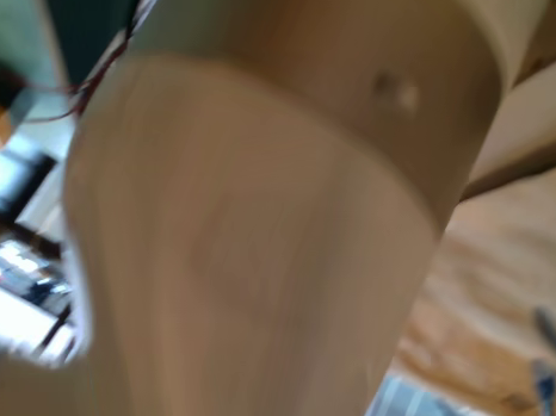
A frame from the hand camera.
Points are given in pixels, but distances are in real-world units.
Calculate the distance from the spot at pixel x=123, y=59 to the spot at pixel x=270, y=368. Roughly is fine. Answer in a sentence.
A string stretched from the spot at pixel x=123, y=59 to the spot at pixel x=270, y=368 would measure 3 in.
From the camera's point of view, which is nearer: the spot at pixel x=337, y=398 or the spot at pixel x=549, y=150? Answer in a sentence.
Comparing how far the spot at pixel x=337, y=398 and the spot at pixel x=549, y=150 are from the camera, the nearer is the spot at pixel x=337, y=398.
what is distance of the spot at pixel x=123, y=59 to the camera
Roughly is fine. Answer in a sentence.
The depth of the spot at pixel x=123, y=59 is 6 in.
